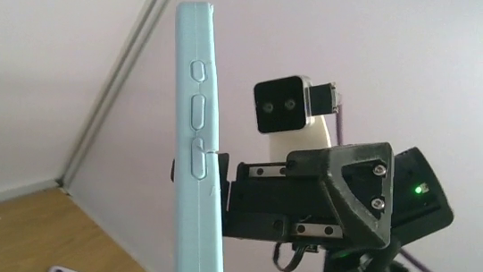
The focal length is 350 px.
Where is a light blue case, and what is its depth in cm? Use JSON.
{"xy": [192, 161], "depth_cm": 9.3}
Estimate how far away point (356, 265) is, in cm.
30.3
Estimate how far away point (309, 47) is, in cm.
59.6
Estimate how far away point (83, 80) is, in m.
0.677
